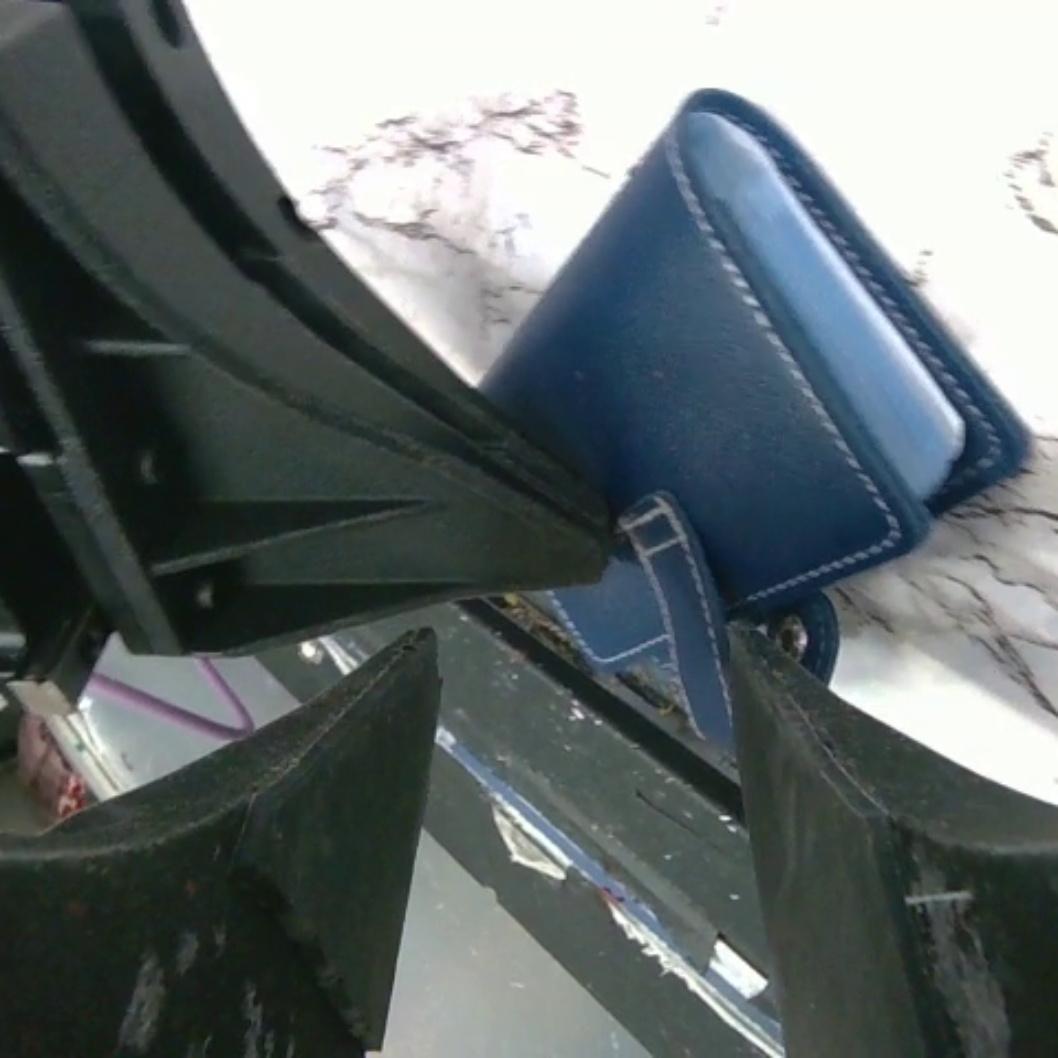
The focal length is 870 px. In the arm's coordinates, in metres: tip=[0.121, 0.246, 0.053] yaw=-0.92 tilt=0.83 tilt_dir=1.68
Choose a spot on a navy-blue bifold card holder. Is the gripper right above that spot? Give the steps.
Navy-blue bifold card holder: pixel (728, 358)
Spot straight below the gripper: (661, 599)
Offset right in the image ≈ 0.013 m
Offset up in the image ≈ 0.049 m
Image right, in the arm's axes = (cos(yaw), sin(yaw)) = (cos(-0.92), sin(-0.92)) = (0.606, -0.796)
Image up, in the arm's axes = (-sin(yaw), cos(yaw)) = (0.796, 0.606)
Move = offset right × image right + offset up × image up = 0.013 × (0.606, -0.796) + 0.049 × (0.796, 0.606) = (0.047, 0.019) m
New position = tip + move = (0.121, 0.246) + (0.047, 0.019) = (0.168, 0.265) m
Distance to move = √(0.047² + 0.019²) = 0.051 m
Lined up (within 0.02 m)? 0.051 ≥ 0.02, so no
